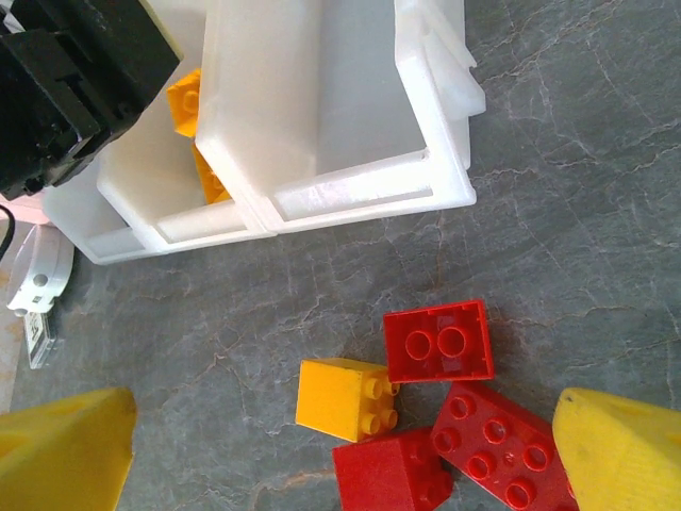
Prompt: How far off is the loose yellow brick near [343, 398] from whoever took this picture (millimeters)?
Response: That's 194 millimeters.

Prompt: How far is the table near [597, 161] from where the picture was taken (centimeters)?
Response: Roughly 17.3 centimeters from the viewpoint.

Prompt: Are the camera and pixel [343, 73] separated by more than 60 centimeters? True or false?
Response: False.

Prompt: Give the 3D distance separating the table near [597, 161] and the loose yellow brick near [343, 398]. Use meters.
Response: Around 0.152 meters.

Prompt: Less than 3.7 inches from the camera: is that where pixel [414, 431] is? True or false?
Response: False.

